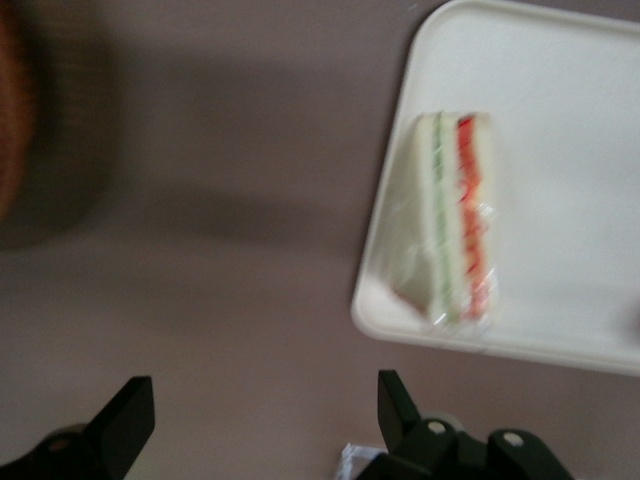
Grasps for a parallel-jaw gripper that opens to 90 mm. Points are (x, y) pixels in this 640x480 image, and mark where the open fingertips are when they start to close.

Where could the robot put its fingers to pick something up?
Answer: [[385, 301], [513, 254]]

